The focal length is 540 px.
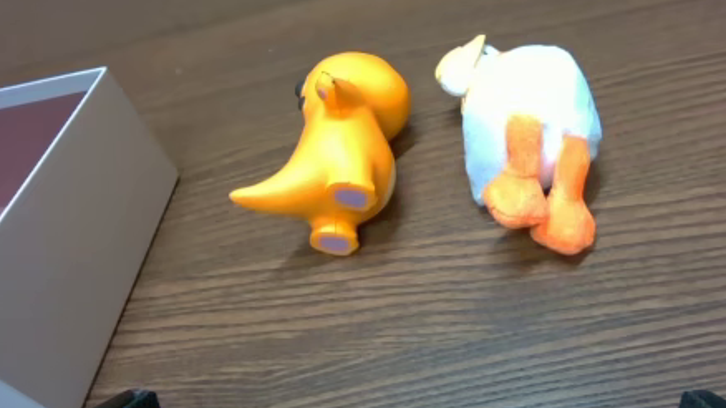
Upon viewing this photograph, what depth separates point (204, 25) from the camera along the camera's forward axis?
24.06 inches

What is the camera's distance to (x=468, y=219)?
303 mm

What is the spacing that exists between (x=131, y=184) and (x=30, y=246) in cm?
9.0

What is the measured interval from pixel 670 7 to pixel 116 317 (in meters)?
0.45

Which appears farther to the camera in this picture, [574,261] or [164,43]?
[164,43]

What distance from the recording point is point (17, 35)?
62.9 cm

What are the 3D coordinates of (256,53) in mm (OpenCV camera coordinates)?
(-100, -142, 528)

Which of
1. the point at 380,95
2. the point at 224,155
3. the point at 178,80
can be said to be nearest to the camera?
the point at 380,95

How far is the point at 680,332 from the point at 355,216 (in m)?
0.17

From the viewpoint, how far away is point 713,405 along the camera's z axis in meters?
0.08

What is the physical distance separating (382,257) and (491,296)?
6.7 centimetres

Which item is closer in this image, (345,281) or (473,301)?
(473,301)

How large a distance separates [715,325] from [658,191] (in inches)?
3.38

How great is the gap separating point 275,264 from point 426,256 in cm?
9.0

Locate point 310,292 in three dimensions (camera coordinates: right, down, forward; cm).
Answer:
(-2.8, 4.9, 29.6)

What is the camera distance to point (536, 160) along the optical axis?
260 mm

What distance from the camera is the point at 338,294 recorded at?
291 millimetres

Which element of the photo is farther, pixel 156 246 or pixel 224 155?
pixel 224 155

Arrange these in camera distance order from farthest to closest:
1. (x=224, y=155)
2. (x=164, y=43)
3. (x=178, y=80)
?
(x=164, y=43) > (x=178, y=80) > (x=224, y=155)

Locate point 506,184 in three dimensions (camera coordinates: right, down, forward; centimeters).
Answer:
(7.1, -0.9, 26.0)

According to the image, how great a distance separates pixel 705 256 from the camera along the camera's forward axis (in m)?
0.24

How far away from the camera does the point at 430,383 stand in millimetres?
239

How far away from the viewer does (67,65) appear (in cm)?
62.6
